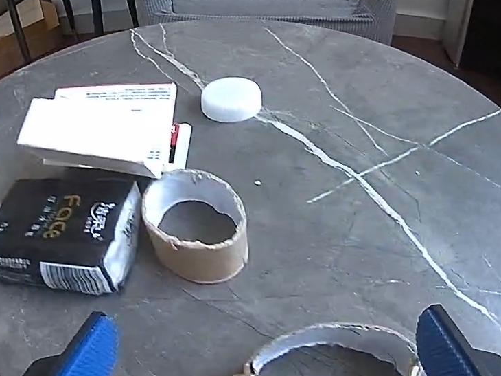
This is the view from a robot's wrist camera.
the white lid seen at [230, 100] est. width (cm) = 4.0
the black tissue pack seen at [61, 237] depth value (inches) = 6.6
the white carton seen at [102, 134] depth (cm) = 17.6
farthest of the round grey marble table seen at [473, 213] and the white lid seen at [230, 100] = white lid
